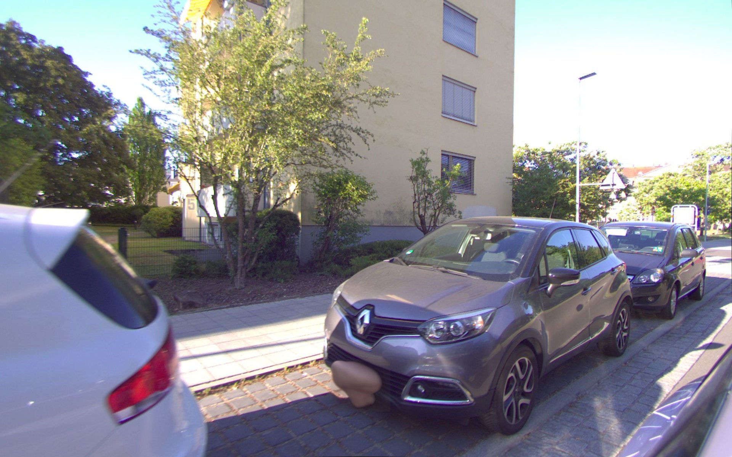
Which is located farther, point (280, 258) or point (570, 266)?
point (280, 258)

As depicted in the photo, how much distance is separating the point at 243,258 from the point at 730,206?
183 ft

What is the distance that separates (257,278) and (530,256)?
19.4 ft

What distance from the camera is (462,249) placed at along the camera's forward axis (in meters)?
4.82

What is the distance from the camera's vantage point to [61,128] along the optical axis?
102ft

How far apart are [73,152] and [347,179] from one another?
130 ft

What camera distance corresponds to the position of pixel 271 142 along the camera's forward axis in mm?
6284

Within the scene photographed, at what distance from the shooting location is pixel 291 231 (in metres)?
9.13

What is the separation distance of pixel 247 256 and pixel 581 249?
549 centimetres

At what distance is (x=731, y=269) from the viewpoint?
42.2ft

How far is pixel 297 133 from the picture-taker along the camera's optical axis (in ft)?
19.2

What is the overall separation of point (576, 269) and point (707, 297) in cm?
707

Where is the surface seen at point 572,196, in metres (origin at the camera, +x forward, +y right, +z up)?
(15.20, 8.50, 1.08)

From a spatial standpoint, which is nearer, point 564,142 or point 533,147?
point 564,142

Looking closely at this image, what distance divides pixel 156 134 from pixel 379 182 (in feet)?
23.6

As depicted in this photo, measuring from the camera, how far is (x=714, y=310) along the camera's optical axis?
6.90m

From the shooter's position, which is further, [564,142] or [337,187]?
[564,142]

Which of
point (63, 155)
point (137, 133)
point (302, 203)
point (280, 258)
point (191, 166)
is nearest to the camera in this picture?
point (137, 133)

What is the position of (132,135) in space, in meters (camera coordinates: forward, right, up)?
(6.94, -4.19, 1.56)

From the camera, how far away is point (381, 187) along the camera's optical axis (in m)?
12.4

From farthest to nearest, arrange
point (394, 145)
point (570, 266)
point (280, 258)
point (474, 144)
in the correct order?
point (474, 144) > point (394, 145) > point (280, 258) > point (570, 266)

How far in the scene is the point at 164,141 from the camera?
674 cm

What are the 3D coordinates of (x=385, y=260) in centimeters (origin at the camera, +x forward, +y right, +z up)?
(389, 25, -36)
